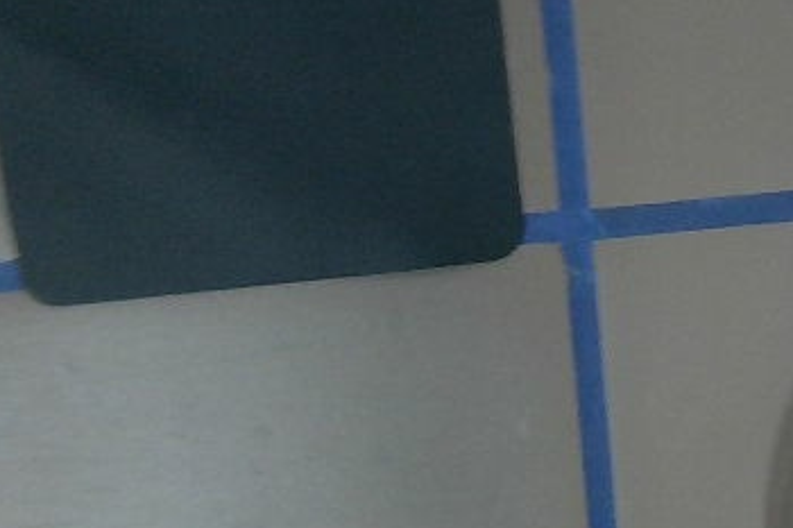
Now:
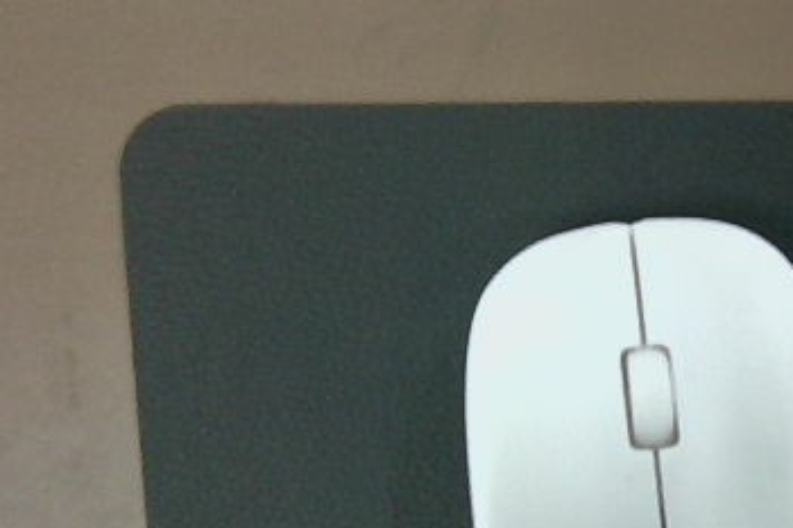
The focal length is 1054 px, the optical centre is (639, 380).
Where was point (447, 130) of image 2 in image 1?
out of view
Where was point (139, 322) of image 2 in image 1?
out of view
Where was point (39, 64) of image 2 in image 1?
out of view
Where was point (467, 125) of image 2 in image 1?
out of view
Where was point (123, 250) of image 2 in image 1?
out of view
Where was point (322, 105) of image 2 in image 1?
out of view
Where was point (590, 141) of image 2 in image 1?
out of view
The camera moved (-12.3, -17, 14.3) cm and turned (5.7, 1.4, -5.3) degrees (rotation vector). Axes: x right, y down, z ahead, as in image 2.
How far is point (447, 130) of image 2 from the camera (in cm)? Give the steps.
Same point in image 1: out of view, so can't triangulate
Estimated depth ≈ 17.3 cm
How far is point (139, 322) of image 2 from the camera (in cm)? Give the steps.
Same point in image 1: out of view, so can't triangulate
Estimated depth ≈ 17.6 cm
